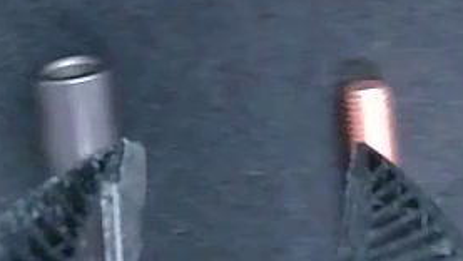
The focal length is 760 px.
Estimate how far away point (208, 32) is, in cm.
17.7
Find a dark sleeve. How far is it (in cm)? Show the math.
Position in the image: (72, 106)
Edges: (39, 118), (113, 108)
Span in pixels = √((113 - 39)² + (118 - 108)²) = 75 px
True span ≈ 1.8 cm
Depth = focal length · true span / span in pixels = 760 · 1.8 / 75 = 18.2 cm
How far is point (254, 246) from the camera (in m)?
0.19
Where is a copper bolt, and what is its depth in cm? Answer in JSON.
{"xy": [366, 121], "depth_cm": 17.4}
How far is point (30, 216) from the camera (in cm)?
11.0
